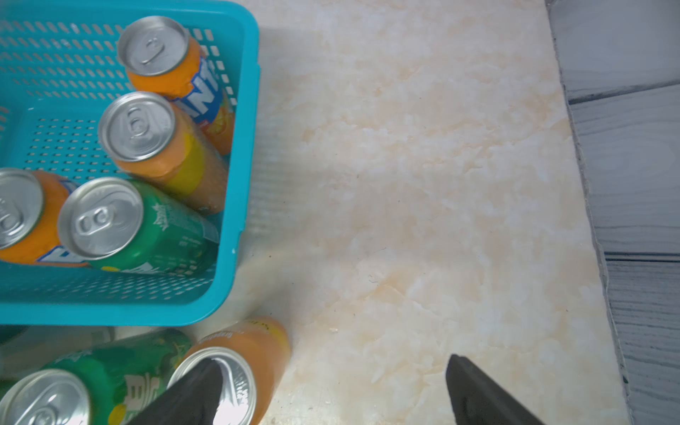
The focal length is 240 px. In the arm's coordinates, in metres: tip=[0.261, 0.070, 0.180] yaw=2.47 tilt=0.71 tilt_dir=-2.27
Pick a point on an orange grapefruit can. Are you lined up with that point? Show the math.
Orange grapefruit can: pixel (249, 349)
Where the gripper would land if it went straight down: (333, 315)
Gap right in the image ≈ -0.056 m
Gap up in the image ≈ -0.010 m
Image right, in the arm's axes = (cos(yaw), sin(yaw)) = (cos(2.47), sin(2.47)) = (-0.783, 0.622)
Image up, in the arm's axes = (-sin(yaw), cos(yaw)) = (-0.622, -0.783)
Move = gap right × image right + gap up × image up = -0.056 × (-0.783, 0.622) + (-0.010) × (-0.622, -0.783) = (0.050, -0.027) m
New position = tip + move = (0.261, 0.070) + (0.050, -0.027) = (0.311, 0.043) m
Length of the move = √(0.050² + (-0.027)²) = 0.057 m
Lined up (within 0.02 m)? 0.057 ≥ 0.02, so no
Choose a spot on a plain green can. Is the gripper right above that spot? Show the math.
Plain green can: pixel (124, 225)
Where the gripper would land if it went straight down: (333, 315)
Gap right in the image ≈ -0.143 m
Gap up in the image ≈ 0.064 m
Image right, in the arm's axes = (cos(yaw), sin(yaw)) = (cos(2.47), sin(2.47)) = (-0.783, 0.622)
Image up, in the arm's axes = (-sin(yaw), cos(yaw)) = (-0.622, -0.783)
Move = gap right × image right + gap up × image up = -0.143 × (-0.783, 0.622) + 0.064 × (-0.622, -0.783) = (0.072, -0.139) m
New position = tip + move = (0.261, 0.070) + (0.072, -0.139) = (0.333, -0.069) m
Length of the move = √(0.072² + (-0.139)²) = 0.157 m
Lined up (within 0.02 m)? 0.157 ≥ 0.02, so no
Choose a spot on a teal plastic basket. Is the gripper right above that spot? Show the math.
Teal plastic basket: pixel (62, 73)
Where the gripper would land if it went straight down: (333, 315)
Gap right in the image ≈ -0.309 m
Gap up in the image ≈ 0.245 m
Image right, in the arm's axes = (cos(yaw), sin(yaw)) = (cos(2.47), sin(2.47)) = (-0.783, 0.622)
Image up, in the arm's axes = (-sin(yaw), cos(yaw)) = (-0.622, -0.783)
Move = gap right × image right + gap up × image up = -0.309 × (-0.783, 0.622) + 0.245 × (-0.622, -0.783) = (0.090, -0.384) m
New position = tip + move = (0.261, 0.070) + (0.090, -0.384) = (0.351, -0.314) m
Length of the move = √(0.090² + (-0.384)²) = 0.394 m
Lined up (within 0.02 m)? 0.394 ≥ 0.02, so no
